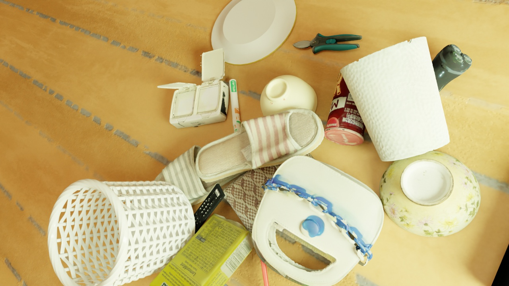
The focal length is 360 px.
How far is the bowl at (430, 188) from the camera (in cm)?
56.1
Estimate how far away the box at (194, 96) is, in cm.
83.7
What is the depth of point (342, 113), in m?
0.624
